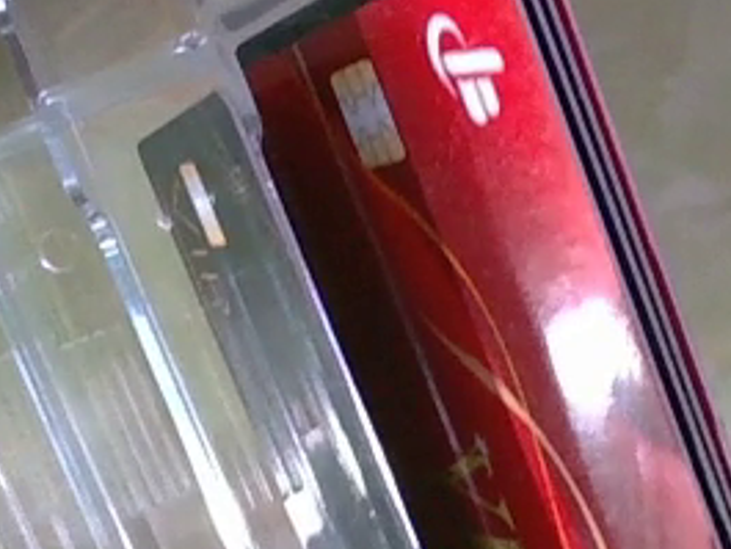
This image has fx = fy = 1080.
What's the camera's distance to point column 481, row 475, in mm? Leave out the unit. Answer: 123
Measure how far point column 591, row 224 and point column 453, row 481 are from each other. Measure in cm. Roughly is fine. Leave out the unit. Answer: 5
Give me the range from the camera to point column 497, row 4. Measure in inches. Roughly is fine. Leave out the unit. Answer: 4
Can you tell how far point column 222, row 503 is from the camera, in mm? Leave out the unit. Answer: 213
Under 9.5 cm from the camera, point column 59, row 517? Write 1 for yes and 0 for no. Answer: 0
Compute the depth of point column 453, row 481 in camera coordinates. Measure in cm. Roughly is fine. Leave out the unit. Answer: 13
